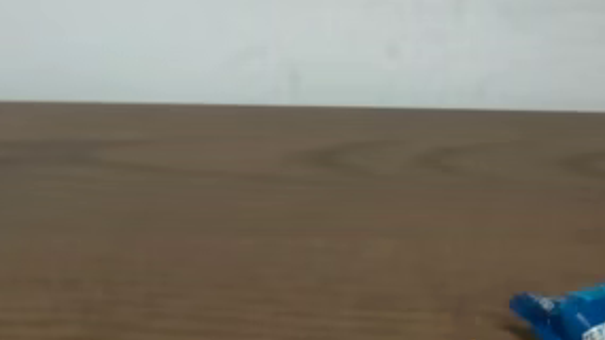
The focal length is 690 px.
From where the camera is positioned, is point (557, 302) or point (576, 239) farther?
point (576, 239)

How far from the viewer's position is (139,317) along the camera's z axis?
377mm

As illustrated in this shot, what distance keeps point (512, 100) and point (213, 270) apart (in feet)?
1.091

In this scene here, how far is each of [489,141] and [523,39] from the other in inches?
3.94

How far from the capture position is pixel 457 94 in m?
0.610

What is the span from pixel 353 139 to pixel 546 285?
0.221 m

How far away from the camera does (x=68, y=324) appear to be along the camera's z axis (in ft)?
1.227

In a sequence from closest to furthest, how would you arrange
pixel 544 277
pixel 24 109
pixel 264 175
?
pixel 544 277 → pixel 264 175 → pixel 24 109

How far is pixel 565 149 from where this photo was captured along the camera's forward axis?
1.761 feet

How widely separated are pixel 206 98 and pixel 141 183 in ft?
0.505

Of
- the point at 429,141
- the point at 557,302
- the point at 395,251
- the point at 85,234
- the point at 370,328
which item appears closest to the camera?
the point at 557,302

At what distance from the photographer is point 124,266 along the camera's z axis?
0.417 meters

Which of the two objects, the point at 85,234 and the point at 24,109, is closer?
the point at 85,234

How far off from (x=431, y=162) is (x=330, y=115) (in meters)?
0.117

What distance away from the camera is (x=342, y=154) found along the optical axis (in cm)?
53.8

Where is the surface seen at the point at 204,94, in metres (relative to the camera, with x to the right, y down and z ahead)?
(-0.085, -0.066, 0.637)

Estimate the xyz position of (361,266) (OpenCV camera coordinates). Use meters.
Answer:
(0.036, 0.058, 0.408)

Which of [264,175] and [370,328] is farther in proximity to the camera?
[264,175]

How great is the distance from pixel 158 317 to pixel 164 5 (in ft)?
1.036

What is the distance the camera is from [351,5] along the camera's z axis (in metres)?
0.586

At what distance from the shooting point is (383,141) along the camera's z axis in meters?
0.556

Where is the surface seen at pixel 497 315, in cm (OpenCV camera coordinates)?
(10.7, 8.0, 36.5)

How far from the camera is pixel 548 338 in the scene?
0.309 m
